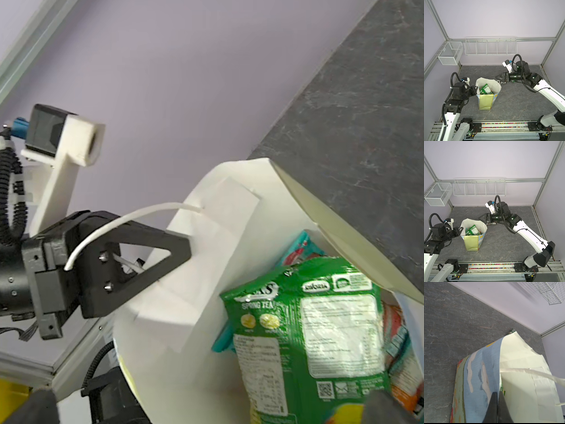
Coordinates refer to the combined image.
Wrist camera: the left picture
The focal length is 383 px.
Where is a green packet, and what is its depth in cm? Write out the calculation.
Position in the image: (306, 355)
Opposite edges: (242, 379), (385, 356)
Span in pixels = sqrt((385 - 242)^2 + (379 - 356)^2) = 145 px
Actual span ≈ 11.9 cm
Depth = focal length * actual span / span in pixels = 383 * 11.9 / 145 = 31.4 cm
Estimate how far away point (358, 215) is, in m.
0.508
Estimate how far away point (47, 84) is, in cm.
56.1
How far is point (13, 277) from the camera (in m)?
0.267
